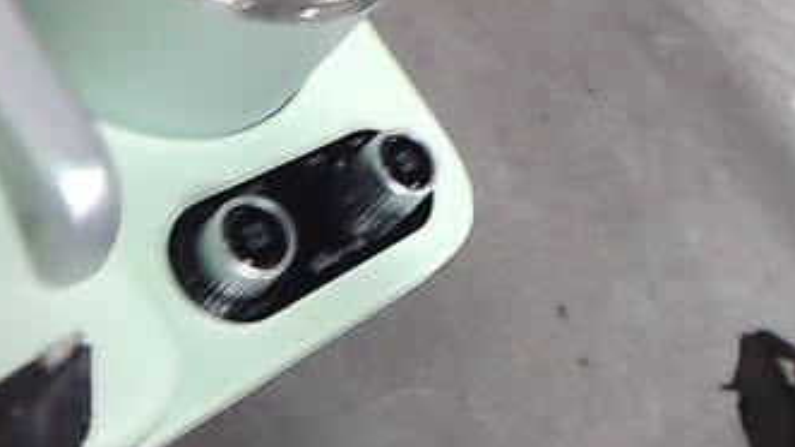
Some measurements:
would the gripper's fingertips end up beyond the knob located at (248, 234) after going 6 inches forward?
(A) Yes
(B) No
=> B
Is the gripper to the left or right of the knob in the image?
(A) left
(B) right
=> B
